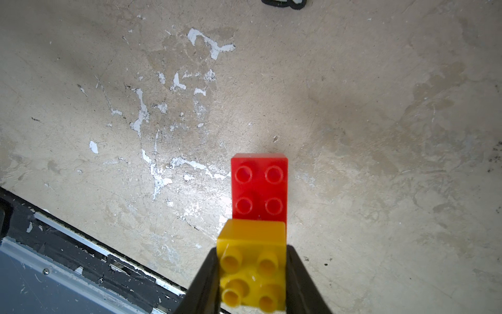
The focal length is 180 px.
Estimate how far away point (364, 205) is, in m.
0.23
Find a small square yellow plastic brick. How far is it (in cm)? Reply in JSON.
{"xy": [251, 241], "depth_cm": 8.0}
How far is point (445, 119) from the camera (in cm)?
20.8
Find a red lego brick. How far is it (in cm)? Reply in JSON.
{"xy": [258, 170], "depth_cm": 9.9}
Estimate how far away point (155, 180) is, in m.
0.25
